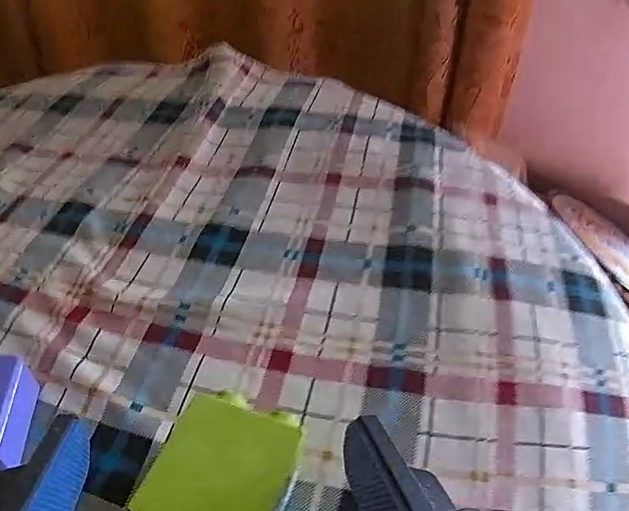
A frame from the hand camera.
Which of the spot at (x=211, y=200) and the spot at (x=173, y=9) is at the greater distance from the camera? Reply in plain English. Answer: Of the spot at (x=211, y=200) and the spot at (x=173, y=9), the one with the larger depth is the spot at (x=173, y=9).
the depth at the spot at (x=497, y=451) in m? Round it. Reply in plain English. Answer: The z-distance from the camera to the spot at (x=497, y=451) is 0.14 m.
What's the depth to the spot at (x=105, y=371) in m? Round it. Reply in plain English. Answer: The spot at (x=105, y=371) has a depth from the camera of 0.15 m.
Camera distance of the spot at (x=59, y=152) in m? Round it. Reply in plain English. Answer: The picture puts the spot at (x=59, y=152) at a depth of 0.26 m.
